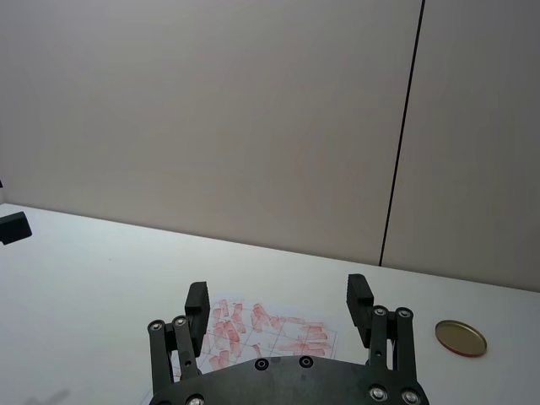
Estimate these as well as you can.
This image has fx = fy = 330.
<question>Is the surface at (105, 22) nearer to the camera than the surface at (440, 380), or the other way round?</question>
<answer>the surface at (440, 380)</answer>
<question>Find the depth of the surface at (142, 176). Report lengths in centimeters.</question>
<answer>74.3 centimetres</answer>
<question>I'd like the distance from the camera to the surface at (159, 62). Report lengths in centimeters.</question>
<answer>62.8 centimetres</answer>
